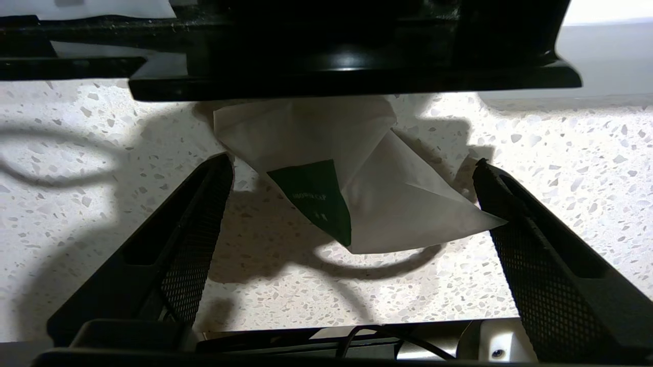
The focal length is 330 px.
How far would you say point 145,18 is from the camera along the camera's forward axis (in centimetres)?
8.0

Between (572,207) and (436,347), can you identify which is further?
(436,347)

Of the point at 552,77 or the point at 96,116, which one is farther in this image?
the point at 96,116

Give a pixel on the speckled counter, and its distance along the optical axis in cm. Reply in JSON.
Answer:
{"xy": [76, 213], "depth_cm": 14.4}

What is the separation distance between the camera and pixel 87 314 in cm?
6.7

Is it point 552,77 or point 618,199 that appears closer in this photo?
point 552,77

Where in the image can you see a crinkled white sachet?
(357, 167)

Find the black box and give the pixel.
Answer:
(347,76)

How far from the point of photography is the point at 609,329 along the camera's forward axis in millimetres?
65

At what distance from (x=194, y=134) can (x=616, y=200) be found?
7.27 inches

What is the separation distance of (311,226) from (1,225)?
138mm

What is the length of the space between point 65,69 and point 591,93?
0.538ft

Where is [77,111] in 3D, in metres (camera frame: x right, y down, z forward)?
(-0.089, -0.027, 0.117)

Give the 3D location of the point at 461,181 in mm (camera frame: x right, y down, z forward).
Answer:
(57, -3, 139)

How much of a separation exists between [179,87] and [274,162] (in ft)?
0.14

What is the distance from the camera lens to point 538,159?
0.442ft

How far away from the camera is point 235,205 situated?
0.14 meters

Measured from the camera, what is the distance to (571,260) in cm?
8.5

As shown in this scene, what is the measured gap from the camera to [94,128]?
12.1 centimetres

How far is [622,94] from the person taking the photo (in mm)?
121
